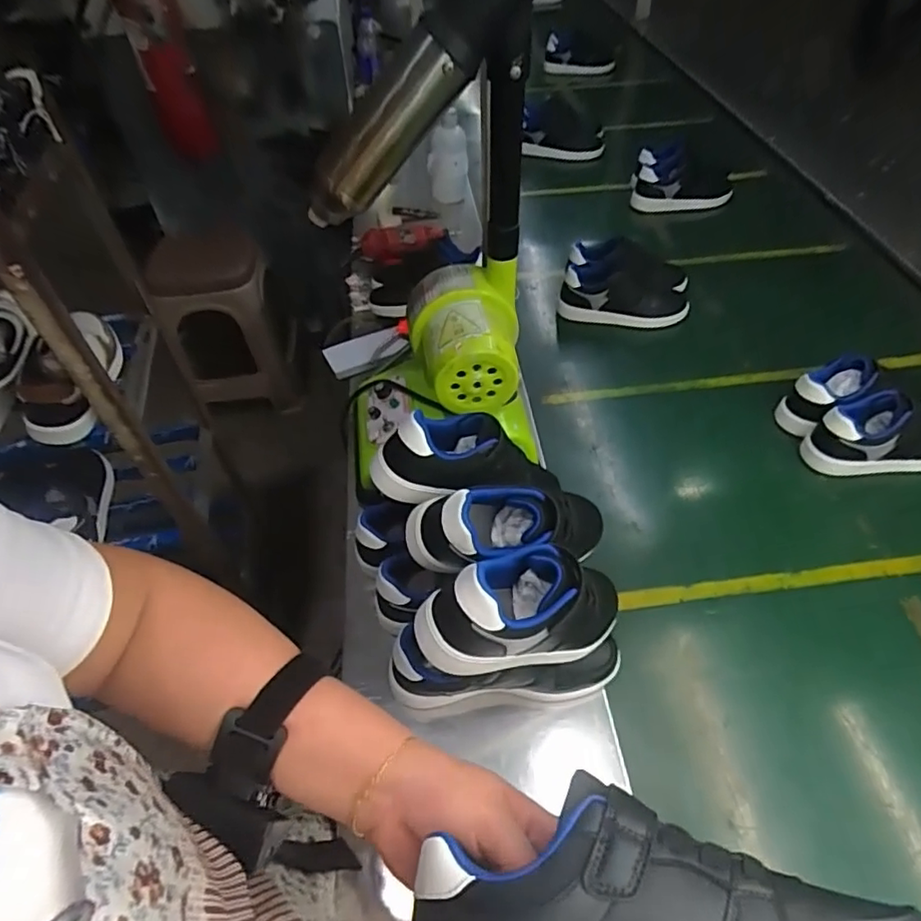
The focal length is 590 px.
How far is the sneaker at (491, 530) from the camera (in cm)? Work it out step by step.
Opposite edges: (405, 535), (602, 517)
Real size across the line of sight ~ 19.1 cm
Size in the image = sqrt((602 - 405)**2 + (535 - 517)**2) = 198 px
Distance from the camera = focal length * real size / size in the image = 590 * 19.1 / 198 = 56.9 cm
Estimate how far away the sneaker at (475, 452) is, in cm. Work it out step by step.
Opposite edges: (374, 488), (546, 469)
Real size across the line of sight ~ 18.2 cm
Size in the image = sqrt((546 - 374)**2 + (488 - 469)**2) = 173 px
Distance from the camera = focal length * real size / size in the image = 590 * 18.2 / 173 = 62.1 cm
